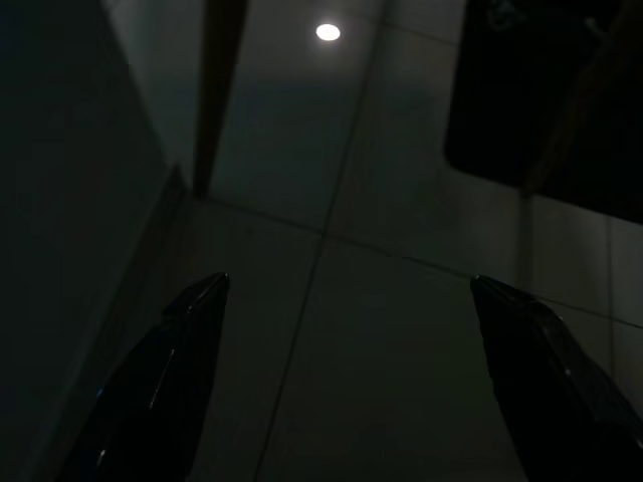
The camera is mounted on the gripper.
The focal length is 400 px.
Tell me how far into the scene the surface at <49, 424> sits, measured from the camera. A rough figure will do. About 20 inches from the camera.
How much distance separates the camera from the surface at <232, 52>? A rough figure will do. About 20 inches from the camera.
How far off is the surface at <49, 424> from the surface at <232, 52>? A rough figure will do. roughly 21 inches
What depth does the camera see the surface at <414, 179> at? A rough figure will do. I'd say 34 inches.
